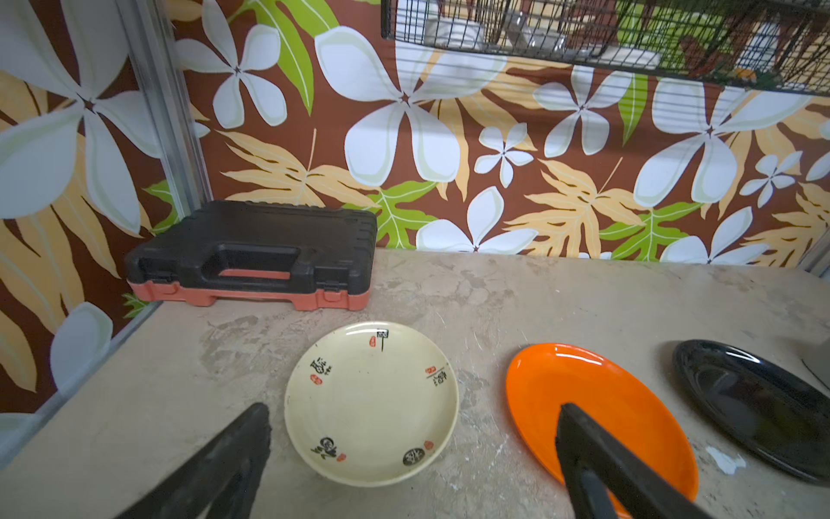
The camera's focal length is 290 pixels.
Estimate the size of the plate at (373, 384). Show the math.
True size ~ 14.7 cm
Edges: (285, 404), (458, 404)
Size in pixels = 458 - 285 = 173 px
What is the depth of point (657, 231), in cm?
56.5
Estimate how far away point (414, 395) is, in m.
0.28
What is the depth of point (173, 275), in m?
0.33
